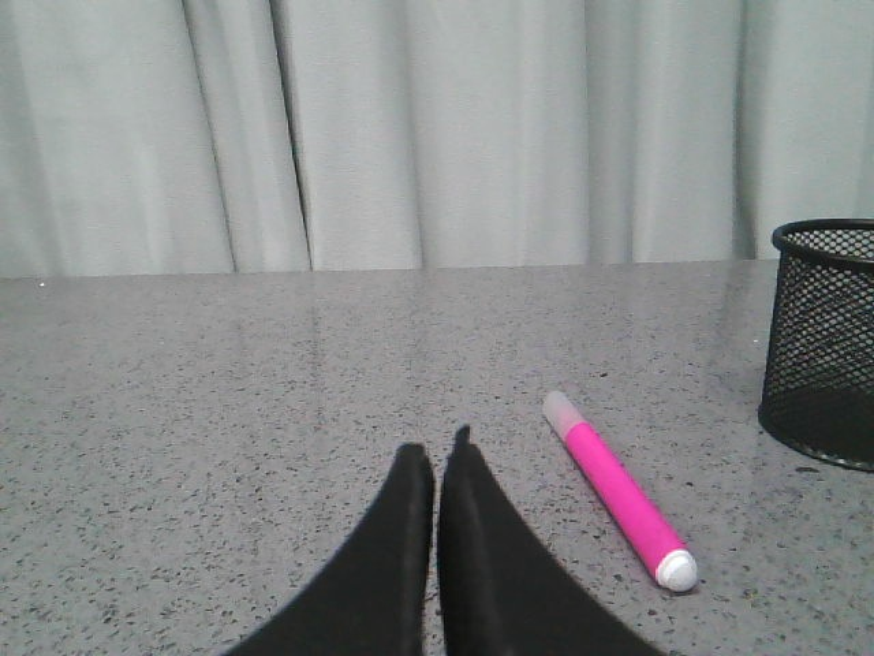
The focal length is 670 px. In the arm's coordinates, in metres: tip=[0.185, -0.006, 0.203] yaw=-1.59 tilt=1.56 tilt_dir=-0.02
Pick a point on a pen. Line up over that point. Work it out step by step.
Pen: at (657, 543)
Spot straight below the gripper: below the picture
Error right in the picture ≈ 0.075 m
Error up in the picture ≈ 0.096 m
Picture right, in the arm's axes = (cos(yaw), sin(yaw)) = (cos(-1.59), sin(-1.59)) = (-0.019, -1.000)
Picture up, in the arm's axes = (-sin(yaw), cos(yaw)) = (1.000, -0.019)
Move = error right · picture right + error up · picture up = 0.075 · (-0.019, -1.000) + 0.096 · (1.000, -0.019) = (0.095, -0.077) m
Goal = tip + move = (0.185, -0.006) + (0.095, -0.077) = (0.280, -0.083) m
Length of the move = √(0.095² + (-0.077)²) = 0.122 m
Already lined up (within 0.02 m)? 0.122 ≥ 0.02, so no
